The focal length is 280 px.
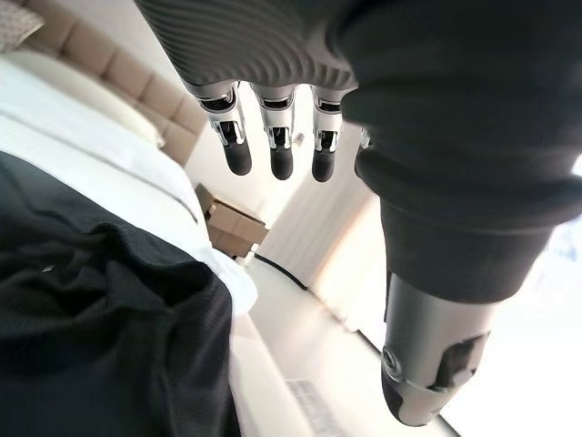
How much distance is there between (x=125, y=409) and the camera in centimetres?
9.4

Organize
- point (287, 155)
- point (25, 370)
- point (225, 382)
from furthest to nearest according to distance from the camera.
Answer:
point (287, 155)
point (225, 382)
point (25, 370)

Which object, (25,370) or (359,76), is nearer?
(359,76)

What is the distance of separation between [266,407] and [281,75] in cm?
18.6

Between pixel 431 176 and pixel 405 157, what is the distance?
1.0 centimetres

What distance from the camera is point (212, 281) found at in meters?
0.172

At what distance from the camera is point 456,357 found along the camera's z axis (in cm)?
7.6

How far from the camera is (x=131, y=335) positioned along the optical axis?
11.6cm

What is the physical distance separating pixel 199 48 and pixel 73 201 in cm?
16.6

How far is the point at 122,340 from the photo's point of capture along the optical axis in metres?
0.113

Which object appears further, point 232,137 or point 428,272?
point 232,137

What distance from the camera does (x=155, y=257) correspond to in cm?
17.2

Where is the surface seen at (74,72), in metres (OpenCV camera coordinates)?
(-0.894, -0.652, 1.142)

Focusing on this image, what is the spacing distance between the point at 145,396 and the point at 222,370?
3.4cm

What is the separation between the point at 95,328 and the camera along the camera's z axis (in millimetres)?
112

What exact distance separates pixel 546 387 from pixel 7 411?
2.097 metres

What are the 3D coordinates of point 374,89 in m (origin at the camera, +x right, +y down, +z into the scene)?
(0.016, -0.029, 0.057)

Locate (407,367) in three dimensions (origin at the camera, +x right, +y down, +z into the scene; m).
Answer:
(0.034, 0.040, 0.086)

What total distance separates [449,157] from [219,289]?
0.140 metres

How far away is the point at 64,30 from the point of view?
1.242m

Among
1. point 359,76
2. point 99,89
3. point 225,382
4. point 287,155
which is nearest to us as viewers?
point 359,76

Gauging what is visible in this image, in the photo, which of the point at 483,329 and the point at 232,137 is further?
the point at 232,137

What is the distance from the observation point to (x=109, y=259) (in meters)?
0.157
